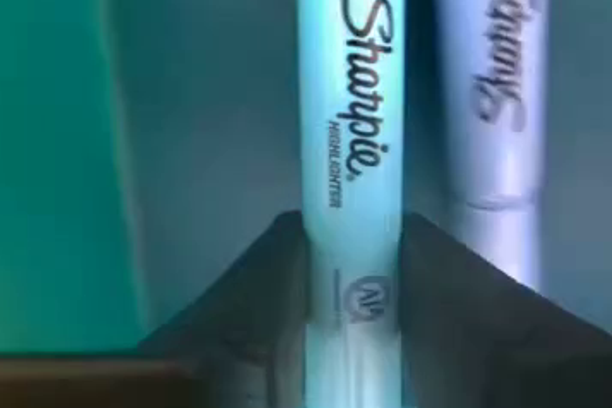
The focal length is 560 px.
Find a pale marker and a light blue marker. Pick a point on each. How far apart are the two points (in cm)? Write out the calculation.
Pale marker: pixel (504, 35), depth ≈ 9.4 cm
Light blue marker: pixel (350, 124), depth ≈ 8.9 cm
Difference in the image plane ≈ 3.1 cm
Depth difference = 9.4 − 8.9 = 0.5 cm
Straight-line distance = √(difference in the image plane² + depth difference²) = √(3.1² + 0.5²) = 3.1 cm
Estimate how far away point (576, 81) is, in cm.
11.1
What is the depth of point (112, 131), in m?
0.133
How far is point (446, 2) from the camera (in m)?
0.096
